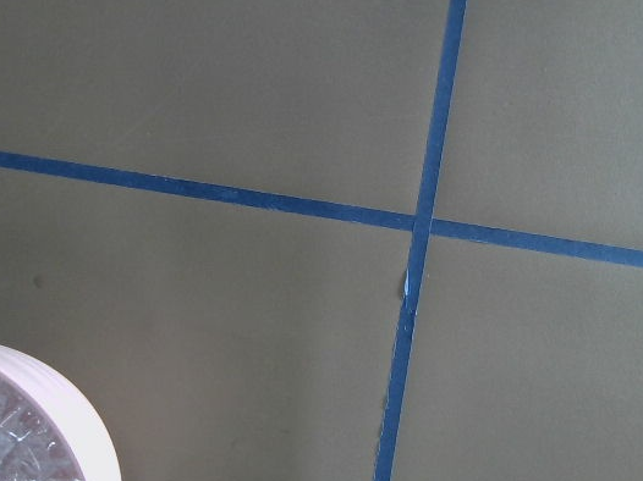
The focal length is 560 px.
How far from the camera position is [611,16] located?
335mm

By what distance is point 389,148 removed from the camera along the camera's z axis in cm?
34.6

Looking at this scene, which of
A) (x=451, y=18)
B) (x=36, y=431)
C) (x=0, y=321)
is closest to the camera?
(x=36, y=431)

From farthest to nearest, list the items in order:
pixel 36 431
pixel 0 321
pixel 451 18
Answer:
pixel 0 321 → pixel 451 18 → pixel 36 431

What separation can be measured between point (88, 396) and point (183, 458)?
0.234ft

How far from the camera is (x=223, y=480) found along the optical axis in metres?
0.357

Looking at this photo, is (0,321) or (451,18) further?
(0,321)

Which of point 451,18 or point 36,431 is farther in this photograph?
point 451,18

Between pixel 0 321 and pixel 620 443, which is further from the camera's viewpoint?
pixel 0 321

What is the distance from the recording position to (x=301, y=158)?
0.351 meters

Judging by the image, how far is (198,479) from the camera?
14.10 inches

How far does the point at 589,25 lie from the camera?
0.336m

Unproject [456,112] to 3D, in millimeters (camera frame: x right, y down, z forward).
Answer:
(83, -79, 343)

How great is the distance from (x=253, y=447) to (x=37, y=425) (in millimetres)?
123

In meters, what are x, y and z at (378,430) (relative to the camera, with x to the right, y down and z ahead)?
(0.035, 0.116, 0.350)

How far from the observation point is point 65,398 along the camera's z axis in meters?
0.292

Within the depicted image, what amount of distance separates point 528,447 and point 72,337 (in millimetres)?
290

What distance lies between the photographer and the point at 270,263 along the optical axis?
353mm

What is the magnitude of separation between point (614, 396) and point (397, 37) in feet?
0.840

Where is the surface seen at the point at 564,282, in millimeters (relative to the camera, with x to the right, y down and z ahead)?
(148, 26, 340)

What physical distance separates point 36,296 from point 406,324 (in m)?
0.233

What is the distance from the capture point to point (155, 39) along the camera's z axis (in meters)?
0.356

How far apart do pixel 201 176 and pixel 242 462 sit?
179mm
